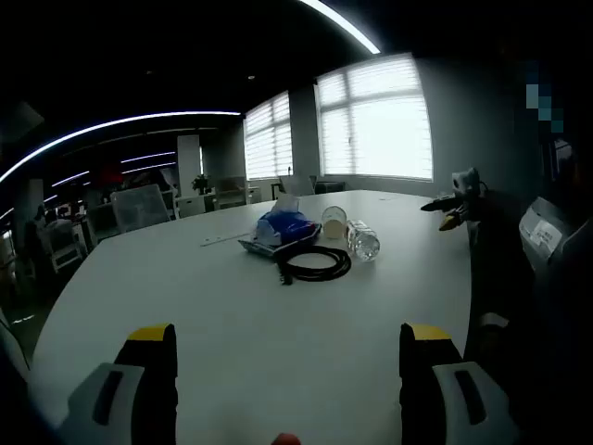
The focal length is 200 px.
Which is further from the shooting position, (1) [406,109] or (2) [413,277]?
(1) [406,109]

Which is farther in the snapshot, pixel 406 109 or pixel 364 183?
pixel 364 183

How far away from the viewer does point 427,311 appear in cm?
19.4

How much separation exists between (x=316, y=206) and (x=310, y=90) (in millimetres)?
3033

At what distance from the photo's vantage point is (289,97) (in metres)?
3.26

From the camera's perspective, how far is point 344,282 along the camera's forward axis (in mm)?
289

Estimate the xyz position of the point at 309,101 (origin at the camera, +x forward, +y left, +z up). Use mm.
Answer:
(2919, -258, 2353)

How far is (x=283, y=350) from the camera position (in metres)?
0.17

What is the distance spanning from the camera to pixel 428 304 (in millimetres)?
205

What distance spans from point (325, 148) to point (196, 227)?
2836 mm

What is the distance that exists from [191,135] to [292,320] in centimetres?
657.1

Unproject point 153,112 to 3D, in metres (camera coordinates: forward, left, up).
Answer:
(2.666, 2.922, 2.499)

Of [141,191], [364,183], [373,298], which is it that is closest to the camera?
[373,298]

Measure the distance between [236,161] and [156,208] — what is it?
4270mm

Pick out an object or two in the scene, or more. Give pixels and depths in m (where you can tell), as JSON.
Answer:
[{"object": "thin ruler-like strip", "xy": [219, 239], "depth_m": 0.533}, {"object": "coiled black cable", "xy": [317, 262]}, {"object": "clear water bottle", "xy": [363, 240]}, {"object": "blue tissue pack", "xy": [283, 227], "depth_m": 0.429}, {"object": "white table", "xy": [232, 324], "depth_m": 0.206}, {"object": "paper cup", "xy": [334, 222], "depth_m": 0.491}]

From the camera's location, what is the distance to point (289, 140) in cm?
357.6

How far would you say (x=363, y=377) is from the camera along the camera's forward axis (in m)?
0.13

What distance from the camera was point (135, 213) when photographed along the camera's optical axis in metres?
1.05
